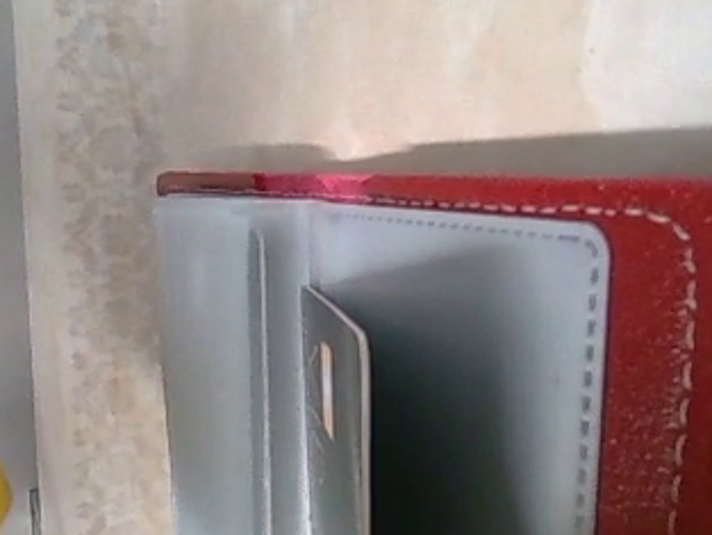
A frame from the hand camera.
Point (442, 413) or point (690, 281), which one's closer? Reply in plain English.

Point (690, 281) is closer to the camera.

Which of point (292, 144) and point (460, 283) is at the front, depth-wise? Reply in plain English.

That's point (460, 283).

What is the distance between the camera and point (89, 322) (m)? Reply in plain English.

Somewhere near 0.346 m.

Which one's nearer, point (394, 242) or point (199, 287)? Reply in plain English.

Point (394, 242) is in front.

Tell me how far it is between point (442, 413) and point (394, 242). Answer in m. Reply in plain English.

Roughly 0.020 m in a straight line.

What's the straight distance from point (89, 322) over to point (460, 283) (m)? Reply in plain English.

Close to 0.280 m.

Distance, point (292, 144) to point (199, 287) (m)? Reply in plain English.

Looks like 0.039 m.

